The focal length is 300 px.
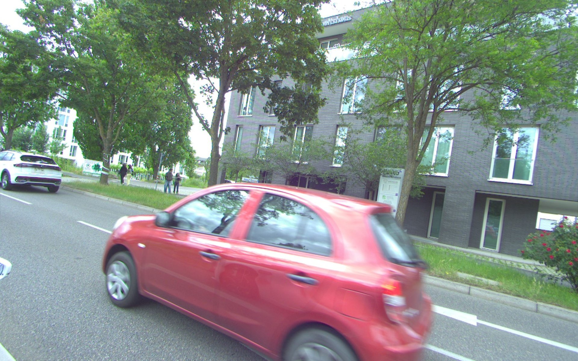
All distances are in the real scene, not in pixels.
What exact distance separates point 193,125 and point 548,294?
3710cm

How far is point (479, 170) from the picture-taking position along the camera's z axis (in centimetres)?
1498

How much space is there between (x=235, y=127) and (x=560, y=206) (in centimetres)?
2251

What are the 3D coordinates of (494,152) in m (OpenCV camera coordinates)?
(10.23, -1.75, 14.89)

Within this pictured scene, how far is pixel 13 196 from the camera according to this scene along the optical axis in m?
10.2

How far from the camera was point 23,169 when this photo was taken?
36.0ft

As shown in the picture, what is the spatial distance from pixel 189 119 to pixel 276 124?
17.9 meters

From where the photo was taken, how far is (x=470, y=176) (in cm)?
1512

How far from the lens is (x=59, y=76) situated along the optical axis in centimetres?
1645

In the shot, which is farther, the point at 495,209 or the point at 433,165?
the point at 495,209

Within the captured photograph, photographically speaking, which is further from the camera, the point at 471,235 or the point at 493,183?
the point at 471,235

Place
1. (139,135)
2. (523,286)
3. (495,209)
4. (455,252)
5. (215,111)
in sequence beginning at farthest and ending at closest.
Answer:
1. (139,135)
2. (495,209)
3. (215,111)
4. (523,286)
5. (455,252)

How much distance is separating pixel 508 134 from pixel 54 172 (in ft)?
52.0

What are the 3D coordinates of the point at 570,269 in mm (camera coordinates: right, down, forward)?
(5609, 1556, 5951)

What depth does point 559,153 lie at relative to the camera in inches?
522

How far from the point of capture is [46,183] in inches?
450

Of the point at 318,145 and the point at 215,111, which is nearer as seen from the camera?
the point at 215,111

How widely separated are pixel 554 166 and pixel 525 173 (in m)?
1.08

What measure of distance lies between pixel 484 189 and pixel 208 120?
13.5 m

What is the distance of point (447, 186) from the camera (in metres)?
15.7

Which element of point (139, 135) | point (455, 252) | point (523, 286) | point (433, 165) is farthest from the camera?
point (139, 135)

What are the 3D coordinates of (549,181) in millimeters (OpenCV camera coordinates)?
(11654, -320, 13346)

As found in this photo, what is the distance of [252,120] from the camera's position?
24.6 metres
